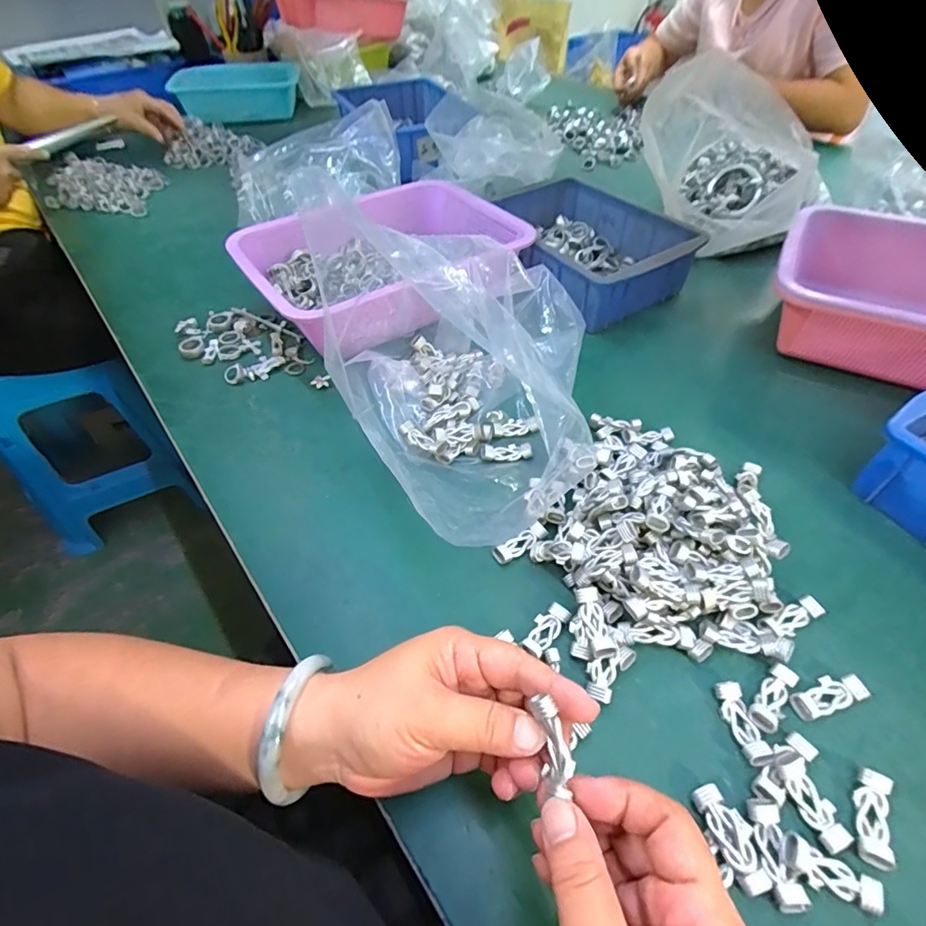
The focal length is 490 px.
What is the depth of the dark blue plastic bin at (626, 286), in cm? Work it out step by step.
Opposite edges: (496, 204), (682, 288)
Real size ≈ 26.1 cm
Size in the image = √((682 − 496)² + (288 − 204)²) = 204 px
Distance = focal length × real size / size in the image = 490 × 26.1 / 204 = 62.7 cm
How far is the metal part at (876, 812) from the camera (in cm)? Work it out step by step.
Opposite edges: (872, 770), (875, 868)
Real size ≈ 5.2 cm
Size in the image = √((875 − 872)² + (868 − 770)²) = 98 px
Distance = focal length × real size / size in the image = 490 × 5.2 / 98 = 26.0 cm
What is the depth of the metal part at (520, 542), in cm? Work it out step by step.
Opposite edges: (495, 559), (545, 528)
Real size ≈ 4.5 cm
Size in the image = √((545 − 495)² + (559 − 528)²) = 59 px
Distance = focal length × real size / size in the image = 490 × 4.5 / 59 = 37.4 cm
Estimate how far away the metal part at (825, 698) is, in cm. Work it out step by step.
Opposite edges: (795, 711), (861, 680)
Real size ≈ 4.4 cm
Size in the image = √((861 − 795)² + (711 − 680)²) = 73 px
Distance = focal length × real size / size in the image = 490 × 4.4 / 73 = 29.5 cm
